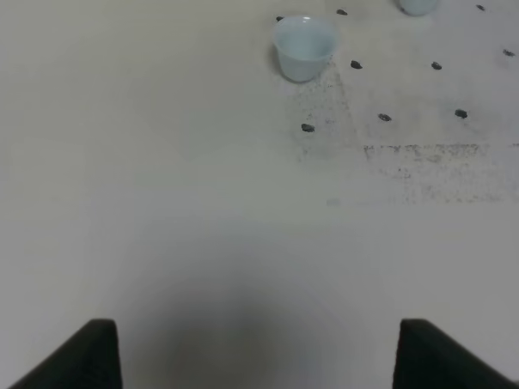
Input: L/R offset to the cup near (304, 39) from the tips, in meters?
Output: I'd say 0.049 meters right.
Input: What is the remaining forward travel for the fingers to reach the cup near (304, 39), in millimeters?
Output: Around 393 millimeters forward.
